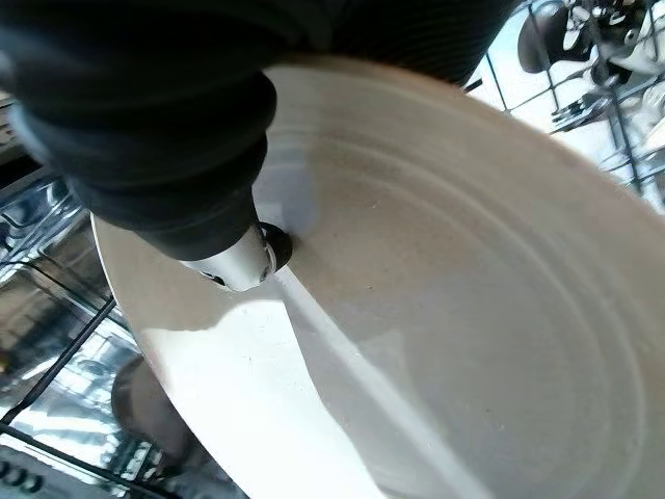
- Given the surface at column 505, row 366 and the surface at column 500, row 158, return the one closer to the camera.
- That would be the surface at column 500, row 158.
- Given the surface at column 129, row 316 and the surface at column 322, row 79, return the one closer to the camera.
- That would be the surface at column 322, row 79.
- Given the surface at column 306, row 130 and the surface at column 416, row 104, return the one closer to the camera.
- That would be the surface at column 416, row 104.
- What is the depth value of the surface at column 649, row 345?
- About 6.7cm.
